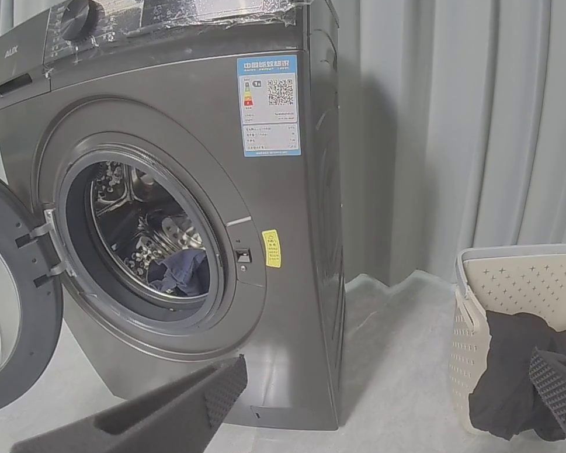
depth of the machine located at (290,251)
Use millimeters.
about 398mm
Please tell me the depth of pixel (156,90) as seen from the camera. Use millimeters.
about 348mm
Order pixel (451,262) and pixel (180,59) by distance to the camera: which is closest?
pixel (180,59)
what's the real distance pixel (293,117) to the machine located at (290,251)
Use millimeters.
about 168mm
